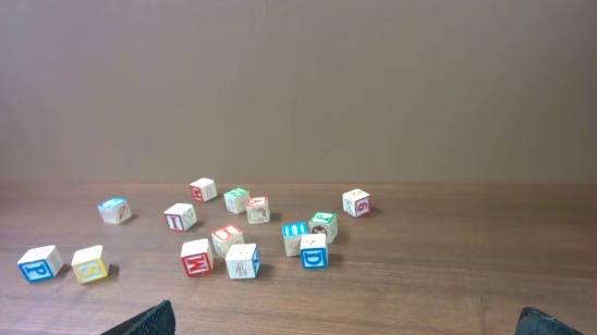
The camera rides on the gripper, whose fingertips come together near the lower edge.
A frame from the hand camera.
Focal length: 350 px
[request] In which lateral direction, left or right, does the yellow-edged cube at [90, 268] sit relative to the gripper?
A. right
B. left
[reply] B
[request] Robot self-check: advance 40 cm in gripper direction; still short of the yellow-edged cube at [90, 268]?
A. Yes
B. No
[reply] B
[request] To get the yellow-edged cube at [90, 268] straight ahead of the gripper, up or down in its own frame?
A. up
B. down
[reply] B
